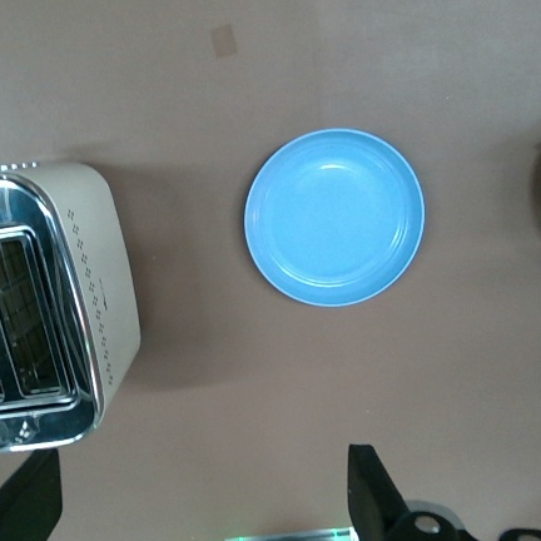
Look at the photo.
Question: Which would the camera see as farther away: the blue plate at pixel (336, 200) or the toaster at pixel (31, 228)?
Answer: blue plate

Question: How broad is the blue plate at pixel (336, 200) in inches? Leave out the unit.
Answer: 7.8

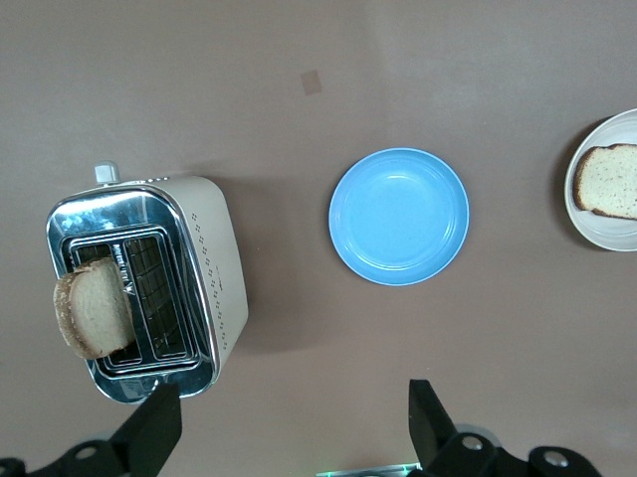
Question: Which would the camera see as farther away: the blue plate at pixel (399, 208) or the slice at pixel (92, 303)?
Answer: blue plate

